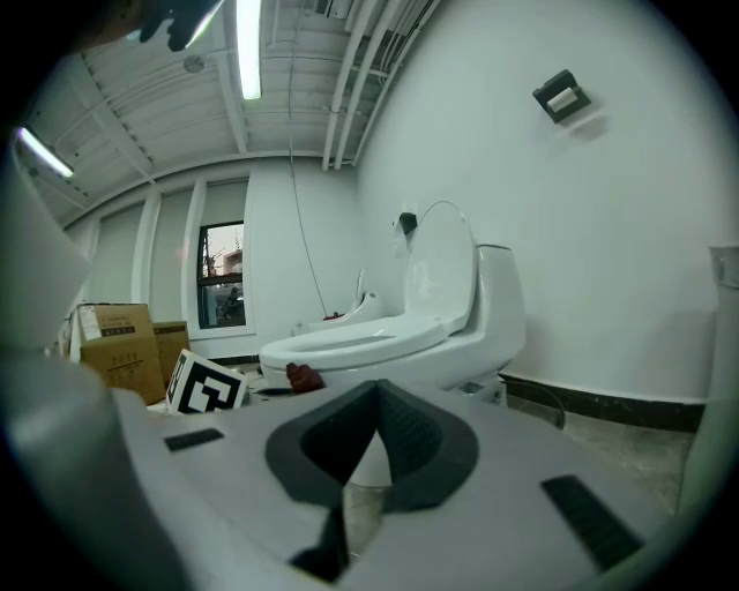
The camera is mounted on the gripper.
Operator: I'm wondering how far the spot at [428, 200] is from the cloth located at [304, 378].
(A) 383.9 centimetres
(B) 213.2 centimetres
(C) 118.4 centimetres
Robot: (C)
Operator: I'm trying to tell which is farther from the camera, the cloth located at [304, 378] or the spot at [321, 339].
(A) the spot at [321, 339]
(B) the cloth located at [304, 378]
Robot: (A)
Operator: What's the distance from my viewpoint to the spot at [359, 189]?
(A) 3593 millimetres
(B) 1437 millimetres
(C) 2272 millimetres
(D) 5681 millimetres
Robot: (C)
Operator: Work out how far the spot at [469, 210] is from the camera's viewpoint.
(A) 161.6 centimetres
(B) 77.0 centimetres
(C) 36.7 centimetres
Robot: (B)
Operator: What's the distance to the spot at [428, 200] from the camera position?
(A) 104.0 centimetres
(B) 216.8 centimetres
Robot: (A)
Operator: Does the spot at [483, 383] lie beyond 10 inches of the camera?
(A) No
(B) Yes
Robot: (A)
